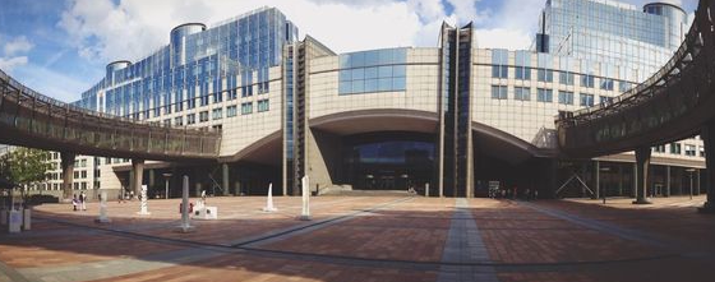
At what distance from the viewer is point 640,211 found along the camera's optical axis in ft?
94.3

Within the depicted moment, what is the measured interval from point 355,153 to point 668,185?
48.8 m

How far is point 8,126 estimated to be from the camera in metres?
32.0

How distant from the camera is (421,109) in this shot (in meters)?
53.5

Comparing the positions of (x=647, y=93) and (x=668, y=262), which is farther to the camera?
(x=647, y=93)

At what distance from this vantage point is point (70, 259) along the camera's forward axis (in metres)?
9.65

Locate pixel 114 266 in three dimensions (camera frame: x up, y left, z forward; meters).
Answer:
(-2.82, 5.47, 8.90)

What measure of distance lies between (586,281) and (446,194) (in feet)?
150

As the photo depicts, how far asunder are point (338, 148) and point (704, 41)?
51.0 metres

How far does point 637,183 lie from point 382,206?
26.4 meters

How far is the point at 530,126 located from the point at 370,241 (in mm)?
45386

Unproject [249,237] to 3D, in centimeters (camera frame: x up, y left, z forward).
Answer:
(-327, 364, 1341)

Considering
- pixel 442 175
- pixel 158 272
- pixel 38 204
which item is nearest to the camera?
pixel 158 272

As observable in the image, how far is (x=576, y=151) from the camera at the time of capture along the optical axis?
4731cm

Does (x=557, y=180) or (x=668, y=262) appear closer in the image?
(x=668, y=262)

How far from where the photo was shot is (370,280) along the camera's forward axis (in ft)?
25.9

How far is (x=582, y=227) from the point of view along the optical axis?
57.9ft

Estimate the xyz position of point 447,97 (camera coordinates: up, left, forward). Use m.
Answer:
(5.69, -11.82, 53.29)

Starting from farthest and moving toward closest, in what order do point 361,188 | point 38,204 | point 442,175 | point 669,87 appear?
1. point 361,188
2. point 442,175
3. point 38,204
4. point 669,87

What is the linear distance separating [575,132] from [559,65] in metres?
12.0

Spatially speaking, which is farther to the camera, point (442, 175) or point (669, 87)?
point (442, 175)

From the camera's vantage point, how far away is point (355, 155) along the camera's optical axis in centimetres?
7003

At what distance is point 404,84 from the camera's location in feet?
177
